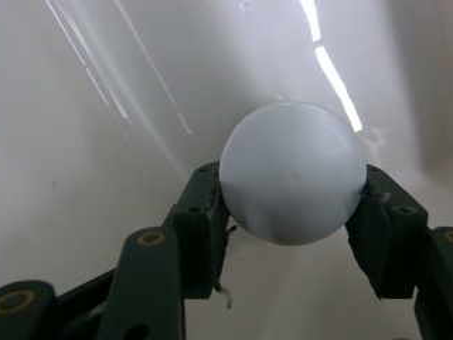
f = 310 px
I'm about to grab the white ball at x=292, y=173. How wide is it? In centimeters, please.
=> 4.2cm
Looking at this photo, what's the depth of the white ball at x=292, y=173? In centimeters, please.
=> 8.6cm
